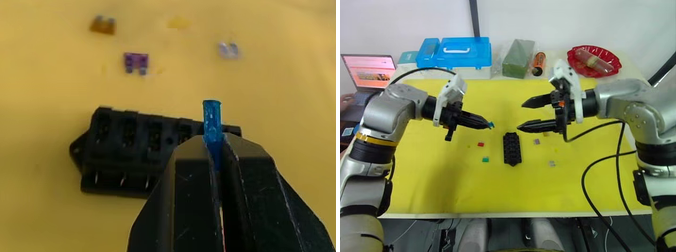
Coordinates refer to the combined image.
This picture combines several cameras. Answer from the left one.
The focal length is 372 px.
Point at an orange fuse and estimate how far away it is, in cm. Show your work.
Location: (101, 25)
Opposite edges: (91, 22), (115, 27)
Span in the image = √((115 - 91)² + (27 - 22)²) = 25 px
Actual span ≈ 1.9 cm
Distance = focal length × actual span / span in the image = 372 × 1.9 / 25 = 28.3 cm
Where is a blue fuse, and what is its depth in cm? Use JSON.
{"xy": [212, 119], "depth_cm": 9.5}
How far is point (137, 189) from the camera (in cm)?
20.9
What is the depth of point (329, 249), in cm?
6.2
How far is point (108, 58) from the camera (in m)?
0.28
